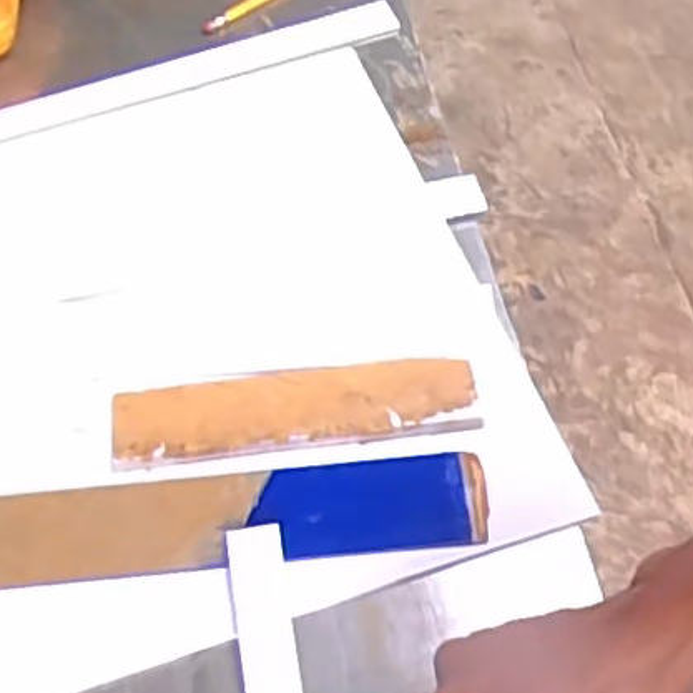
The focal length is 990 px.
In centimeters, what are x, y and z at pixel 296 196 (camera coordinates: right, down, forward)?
(-3.2, -9.6, 63.7)

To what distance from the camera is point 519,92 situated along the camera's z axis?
1.736 metres

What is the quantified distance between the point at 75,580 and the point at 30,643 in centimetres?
3.6

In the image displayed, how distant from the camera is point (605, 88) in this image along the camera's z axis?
175.5 cm

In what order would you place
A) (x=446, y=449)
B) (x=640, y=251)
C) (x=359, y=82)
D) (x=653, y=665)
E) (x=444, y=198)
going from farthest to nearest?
(x=640, y=251) > (x=359, y=82) > (x=444, y=198) > (x=446, y=449) > (x=653, y=665)

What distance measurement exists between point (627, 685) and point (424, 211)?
32.6 cm

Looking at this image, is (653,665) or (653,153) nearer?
(653,665)

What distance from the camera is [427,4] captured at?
1858mm

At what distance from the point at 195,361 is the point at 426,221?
17.0 cm

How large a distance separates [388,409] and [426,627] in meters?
0.118

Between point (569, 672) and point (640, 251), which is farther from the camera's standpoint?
point (640, 251)

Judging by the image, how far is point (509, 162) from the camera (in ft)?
5.383

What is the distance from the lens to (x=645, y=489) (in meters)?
1.348

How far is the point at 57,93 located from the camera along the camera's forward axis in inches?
26.54

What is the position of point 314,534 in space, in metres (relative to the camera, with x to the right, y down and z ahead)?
(-0.016, 0.095, 0.500)

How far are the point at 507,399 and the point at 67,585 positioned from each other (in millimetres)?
250

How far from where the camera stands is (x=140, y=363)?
1.826 ft

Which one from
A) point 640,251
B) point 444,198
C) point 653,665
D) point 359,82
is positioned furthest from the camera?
point 640,251

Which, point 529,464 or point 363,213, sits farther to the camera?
point 363,213

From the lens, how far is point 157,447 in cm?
52.6

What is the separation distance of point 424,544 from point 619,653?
0.448 ft

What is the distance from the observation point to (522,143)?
1661 mm

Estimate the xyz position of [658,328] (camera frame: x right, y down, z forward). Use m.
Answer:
(0.459, -0.026, 1.478)
